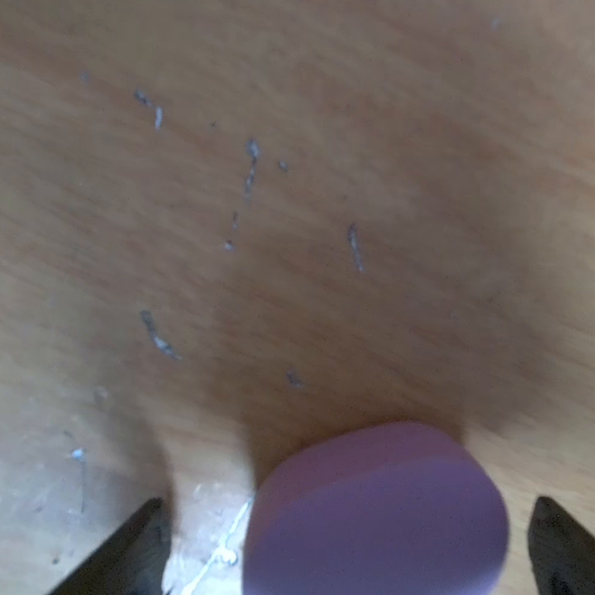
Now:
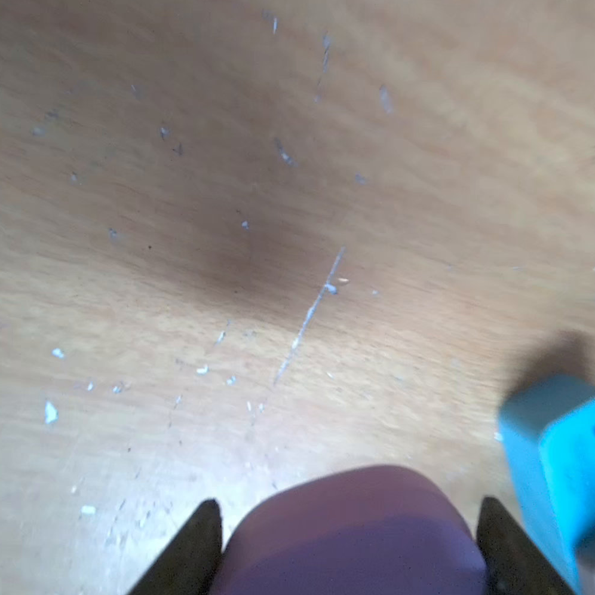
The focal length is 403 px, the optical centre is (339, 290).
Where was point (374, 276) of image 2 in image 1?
hidden
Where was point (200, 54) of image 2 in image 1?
[12, 165]
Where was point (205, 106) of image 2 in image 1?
[15, 256]
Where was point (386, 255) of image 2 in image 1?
hidden
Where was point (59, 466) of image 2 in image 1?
out of view
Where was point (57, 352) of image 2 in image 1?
out of view
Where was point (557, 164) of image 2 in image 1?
out of view
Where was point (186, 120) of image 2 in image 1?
out of view
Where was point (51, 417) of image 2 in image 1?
out of view
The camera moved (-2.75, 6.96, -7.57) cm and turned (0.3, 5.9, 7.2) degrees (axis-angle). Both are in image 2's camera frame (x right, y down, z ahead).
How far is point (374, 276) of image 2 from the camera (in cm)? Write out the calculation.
In image 1: hidden, so can't triangulate
Depth by eye ~ 18.1 cm
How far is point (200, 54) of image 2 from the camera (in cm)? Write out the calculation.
In image 1: (12, 165)
Lens distortion: small, but non-square pixels can throw off triangulation
Depth by eye ~ 15.4 cm
